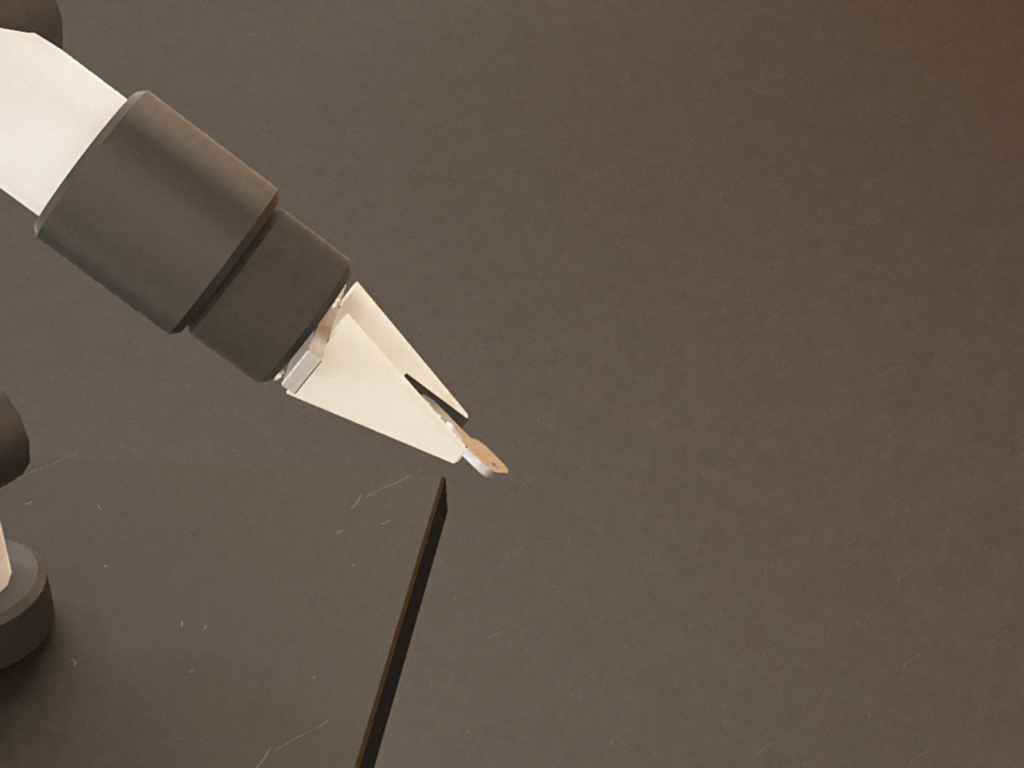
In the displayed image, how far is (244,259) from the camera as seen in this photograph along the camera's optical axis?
62.8 centimetres

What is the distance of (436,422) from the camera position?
0.648 m

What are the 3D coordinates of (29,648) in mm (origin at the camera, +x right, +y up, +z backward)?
(-257, -141, -972)

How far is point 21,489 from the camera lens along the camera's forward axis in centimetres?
111.3

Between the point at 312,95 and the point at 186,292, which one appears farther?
the point at 312,95

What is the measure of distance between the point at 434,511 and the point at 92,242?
487 millimetres

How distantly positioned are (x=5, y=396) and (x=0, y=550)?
8.7 centimetres

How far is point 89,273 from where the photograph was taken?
636mm

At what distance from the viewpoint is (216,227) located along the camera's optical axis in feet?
2.034

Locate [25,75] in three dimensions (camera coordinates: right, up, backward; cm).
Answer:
(-16.3, 10.4, -61.3)

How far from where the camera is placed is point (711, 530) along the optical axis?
2230mm

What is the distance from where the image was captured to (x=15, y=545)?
100.4 cm

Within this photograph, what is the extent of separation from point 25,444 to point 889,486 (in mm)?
1540

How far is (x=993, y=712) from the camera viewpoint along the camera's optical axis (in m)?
1.936

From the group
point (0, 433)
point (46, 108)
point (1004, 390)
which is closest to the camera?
point (46, 108)

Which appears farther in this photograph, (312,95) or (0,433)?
(312,95)

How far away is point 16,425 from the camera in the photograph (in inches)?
36.81

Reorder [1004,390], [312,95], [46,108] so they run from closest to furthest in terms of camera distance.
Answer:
1. [46,108]
2. [1004,390]
3. [312,95]

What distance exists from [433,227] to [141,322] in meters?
0.513

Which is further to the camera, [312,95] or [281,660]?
[312,95]

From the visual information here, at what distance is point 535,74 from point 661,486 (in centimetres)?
139.8

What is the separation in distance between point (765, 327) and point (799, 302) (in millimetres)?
92

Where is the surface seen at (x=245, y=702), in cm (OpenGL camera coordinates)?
(-13.7, -16.4, -94.0)
